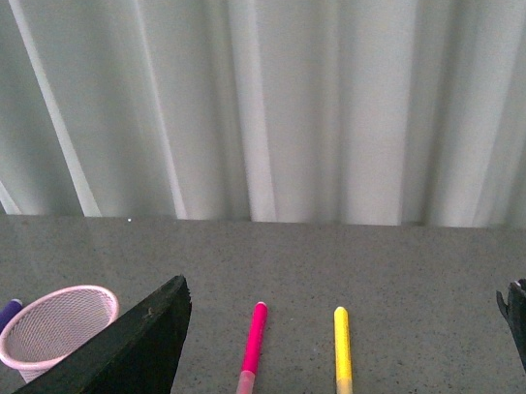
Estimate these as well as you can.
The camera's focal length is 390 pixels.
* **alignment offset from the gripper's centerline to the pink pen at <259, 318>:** 7 centimetres to the left, 27 centimetres down
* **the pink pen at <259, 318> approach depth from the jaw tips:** 25 centimetres
